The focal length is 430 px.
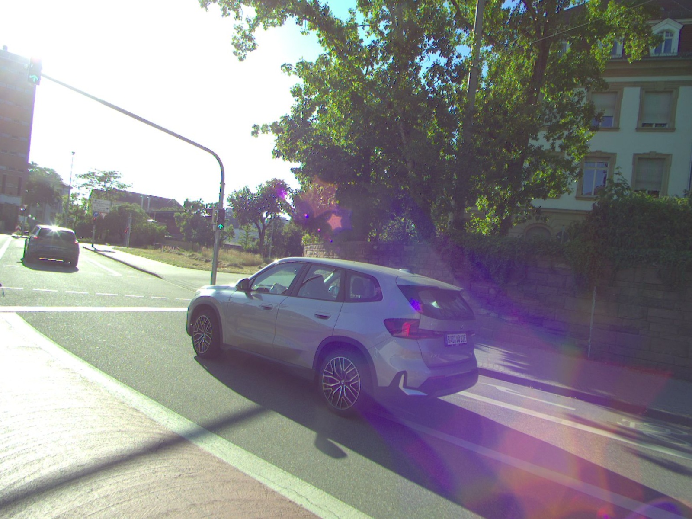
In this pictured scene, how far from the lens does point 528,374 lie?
754cm

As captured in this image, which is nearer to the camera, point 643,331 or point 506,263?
point 643,331

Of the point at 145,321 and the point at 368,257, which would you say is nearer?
the point at 145,321

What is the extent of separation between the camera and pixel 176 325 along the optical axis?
8.61 metres

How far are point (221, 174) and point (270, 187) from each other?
130ft

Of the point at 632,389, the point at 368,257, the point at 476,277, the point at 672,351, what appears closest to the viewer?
the point at 632,389

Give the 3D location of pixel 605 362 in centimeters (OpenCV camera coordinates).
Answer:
(568, 217, 916)

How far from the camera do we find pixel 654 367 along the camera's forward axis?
858 centimetres

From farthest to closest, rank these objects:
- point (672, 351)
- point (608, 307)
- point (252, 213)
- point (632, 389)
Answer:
1. point (252, 213)
2. point (608, 307)
3. point (672, 351)
4. point (632, 389)

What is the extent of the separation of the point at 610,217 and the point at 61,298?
13.1m

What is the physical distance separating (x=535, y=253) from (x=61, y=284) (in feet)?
44.3

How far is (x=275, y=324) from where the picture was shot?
5.23 meters

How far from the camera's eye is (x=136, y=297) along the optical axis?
1238 cm

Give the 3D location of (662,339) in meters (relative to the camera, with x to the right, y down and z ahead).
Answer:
(6.49, 1.58, 8.58)

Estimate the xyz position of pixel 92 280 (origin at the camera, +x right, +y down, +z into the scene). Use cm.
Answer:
(-907, 73, 1548)

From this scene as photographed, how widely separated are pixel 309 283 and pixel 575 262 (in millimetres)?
7237

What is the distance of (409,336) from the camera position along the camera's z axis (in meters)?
4.10

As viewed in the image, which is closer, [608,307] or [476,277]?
[608,307]

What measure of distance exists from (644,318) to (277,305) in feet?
26.1

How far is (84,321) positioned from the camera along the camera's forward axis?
789 cm

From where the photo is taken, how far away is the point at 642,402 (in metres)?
6.51

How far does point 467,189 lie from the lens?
1199 centimetres

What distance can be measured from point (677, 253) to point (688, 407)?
3.43 m
